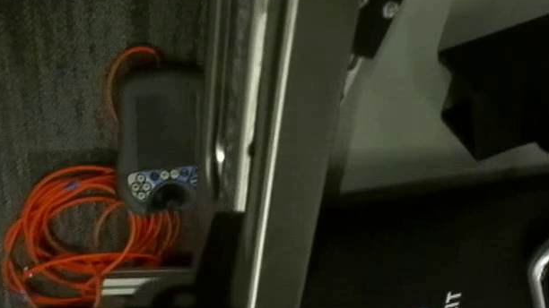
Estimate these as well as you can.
| sensor-to-pixel (100, 73) distance | 1168 millimetres. |
| pixel (399, 265) to pixel (100, 73) dist | 982 millimetres. |
| pixel (50, 260) depth estimate | 1370 millimetres. |
